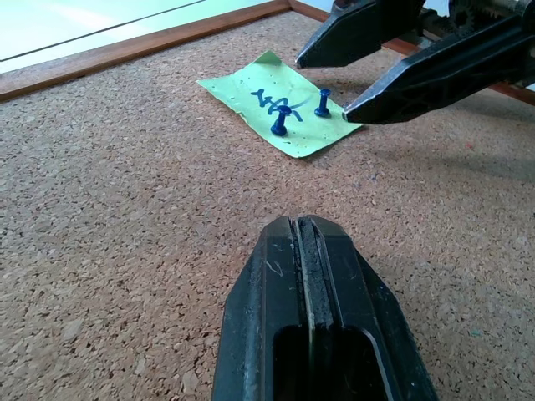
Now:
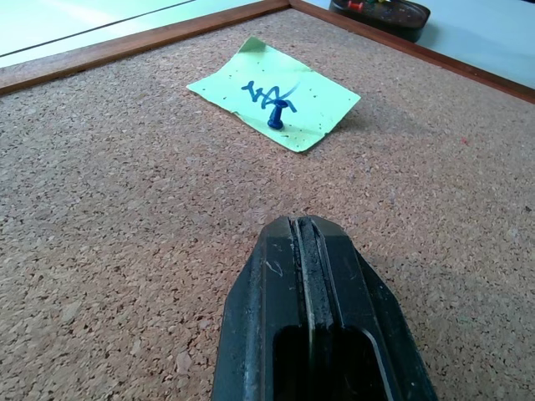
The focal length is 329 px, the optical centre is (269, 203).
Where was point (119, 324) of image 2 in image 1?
[123, 342]
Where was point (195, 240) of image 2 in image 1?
[199, 252]
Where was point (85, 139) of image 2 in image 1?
[86, 147]
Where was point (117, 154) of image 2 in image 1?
[118, 162]
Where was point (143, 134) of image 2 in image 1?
[144, 141]
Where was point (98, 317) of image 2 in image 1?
[101, 335]
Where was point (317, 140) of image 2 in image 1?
[321, 147]
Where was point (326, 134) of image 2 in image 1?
[330, 140]
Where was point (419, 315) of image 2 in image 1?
[430, 328]
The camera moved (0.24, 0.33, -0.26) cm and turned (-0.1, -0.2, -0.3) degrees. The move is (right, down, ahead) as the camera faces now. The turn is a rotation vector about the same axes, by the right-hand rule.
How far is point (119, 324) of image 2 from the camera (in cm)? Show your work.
Match in image 1: (123, 342)
Lens distortion: small
Without the rotation = (123, 342) rotated by (0.1, 0.2, 0.3) degrees = (124, 340)
Parallax in y = 340 − 324 = 16 px
Pixels from centre = 340 − 203 = 137 px
Depth = (focal length × move down − pixels from centre × move ahead) ÷ parallax = (329 × 0.33 − 137 × (-0.26)) ÷ 16 = (108.57 − (-35.62)) ÷ 16 = 144.19 ÷ 16 = 9.0 cm
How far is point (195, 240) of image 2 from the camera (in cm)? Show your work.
Match in image 1: (199, 252)
Lens distortion: small
Without the rotation = (199, 252) rotated by (0.1, 0.2, 0.3) degrees = (200, 251)
Parallax in y = 251 − 240 = 11 px
Pixels from centre = 251 − 203 = 48 px
Depth = (focal length × move down − pixels from centre × move ahead) ÷ parallax = (329 × 0.33 − 48 × (-0.26)) ÷ 11 = (108.57 − (-12.48)) ÷ 11 = 121.05 ÷ 11 = 11.0 cm
